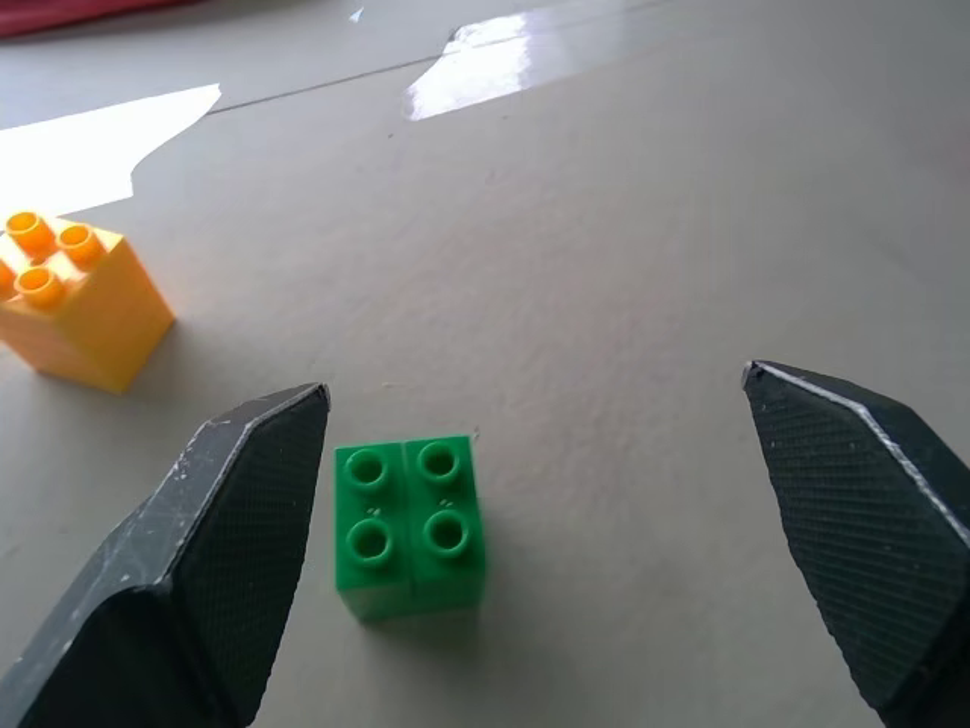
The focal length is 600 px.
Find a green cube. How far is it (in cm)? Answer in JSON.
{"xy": [409, 552], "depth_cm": 12.1}
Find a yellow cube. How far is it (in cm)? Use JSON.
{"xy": [85, 317], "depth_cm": 16.2}
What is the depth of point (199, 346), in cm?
18.9
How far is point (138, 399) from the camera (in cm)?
17.7
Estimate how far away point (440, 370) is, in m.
0.186
